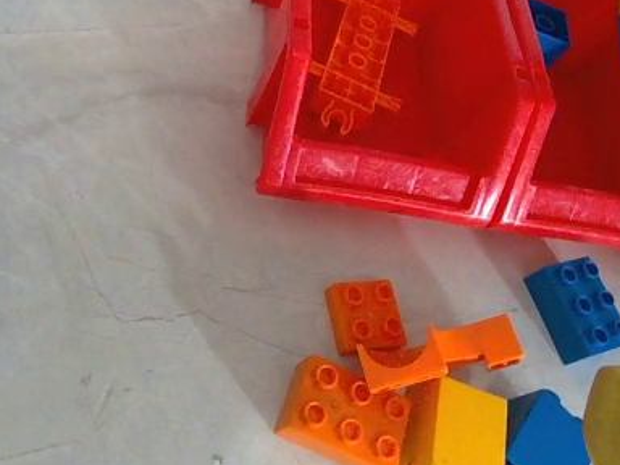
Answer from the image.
(1) After the blue brick at (570, 296) and the yellow brick at (452, 460) trade places, the blue brick at (570, 296) ends up on which side of where it started in the image, right or left?
Solution: left
(2) Reading the image from its top edge downward, does the blue brick at (570, 296) come after the yellow brick at (452, 460)?
Solution: no
(3) Would the yellow brick at (452, 460) have to move rightward in the picture to reach its centre?
Solution: no
